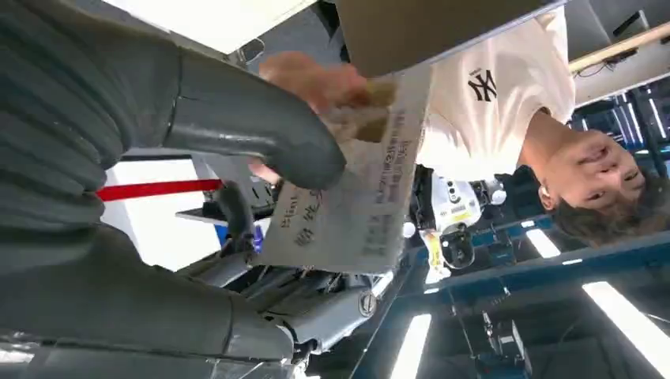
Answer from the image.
(1) Depth estimate for point (472, 35), please.
Solution: 160mm
